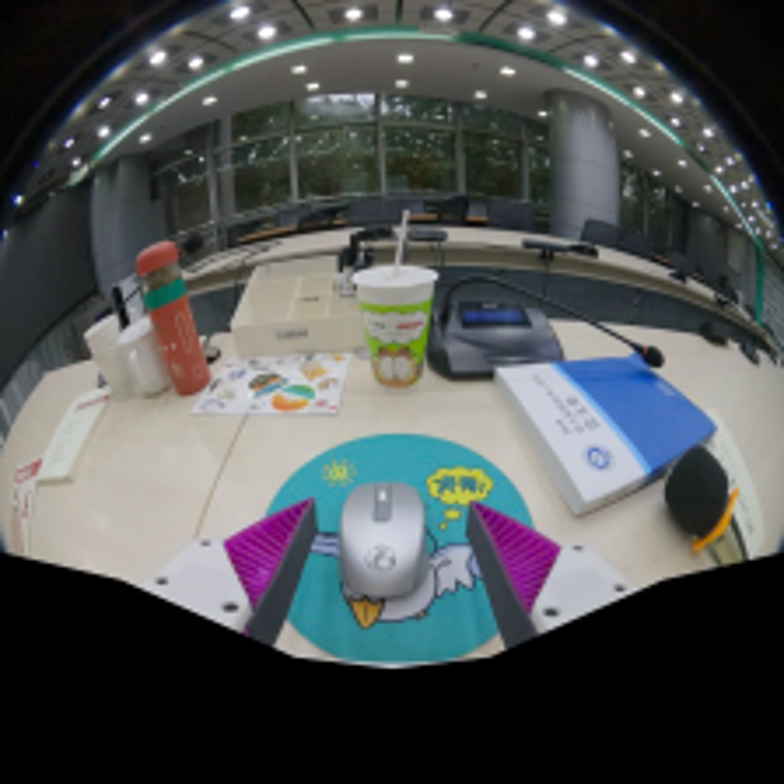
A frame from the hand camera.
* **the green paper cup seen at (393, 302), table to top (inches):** 5.3
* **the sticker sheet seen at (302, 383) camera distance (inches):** 15.5
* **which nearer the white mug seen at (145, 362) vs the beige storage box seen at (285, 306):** white mug
